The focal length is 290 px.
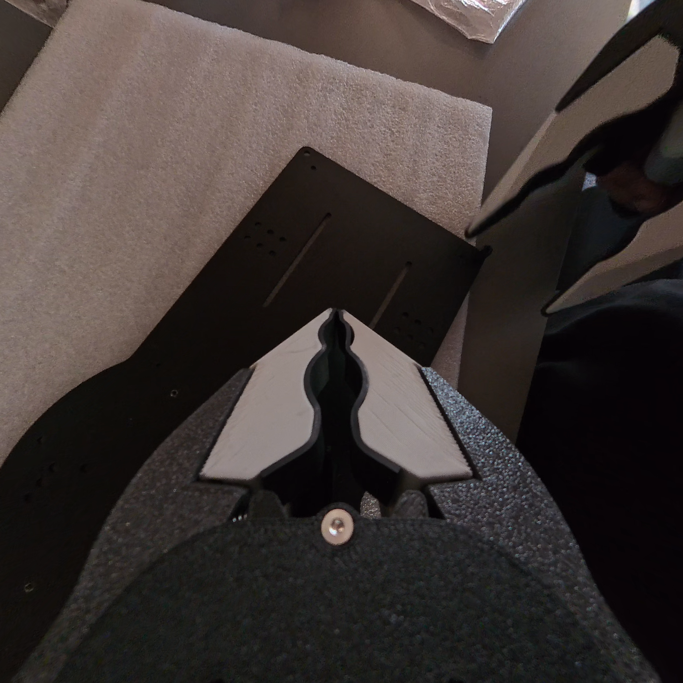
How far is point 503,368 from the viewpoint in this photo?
0.166m

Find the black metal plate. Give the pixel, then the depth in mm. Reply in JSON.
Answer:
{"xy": [207, 332], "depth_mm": 146}

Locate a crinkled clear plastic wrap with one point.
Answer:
(465, 15)

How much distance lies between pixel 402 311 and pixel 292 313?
0.202ft

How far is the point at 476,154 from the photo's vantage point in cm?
19.3

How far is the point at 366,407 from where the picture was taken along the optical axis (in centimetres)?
8.2

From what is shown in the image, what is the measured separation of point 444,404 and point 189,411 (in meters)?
0.117

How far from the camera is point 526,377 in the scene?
6.58 inches

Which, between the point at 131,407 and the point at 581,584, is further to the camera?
the point at 131,407

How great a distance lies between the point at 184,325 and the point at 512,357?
0.599 feet

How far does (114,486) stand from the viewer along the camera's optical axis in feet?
0.415

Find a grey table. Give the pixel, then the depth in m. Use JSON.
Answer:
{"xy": [499, 332], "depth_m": 0.171}

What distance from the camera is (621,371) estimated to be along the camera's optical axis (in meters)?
0.126

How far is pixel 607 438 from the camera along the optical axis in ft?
0.456

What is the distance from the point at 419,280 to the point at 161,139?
0.566 feet

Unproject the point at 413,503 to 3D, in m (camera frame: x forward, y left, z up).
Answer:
(0.058, -0.015, -0.033)

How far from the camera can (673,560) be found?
115 mm

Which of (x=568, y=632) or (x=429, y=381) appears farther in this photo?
(x=429, y=381)

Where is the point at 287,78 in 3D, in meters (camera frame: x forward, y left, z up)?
(0.189, 0.036, 0.173)

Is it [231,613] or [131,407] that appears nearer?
[231,613]

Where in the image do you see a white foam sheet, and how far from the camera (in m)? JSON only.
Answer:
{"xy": [148, 148], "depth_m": 0.166}
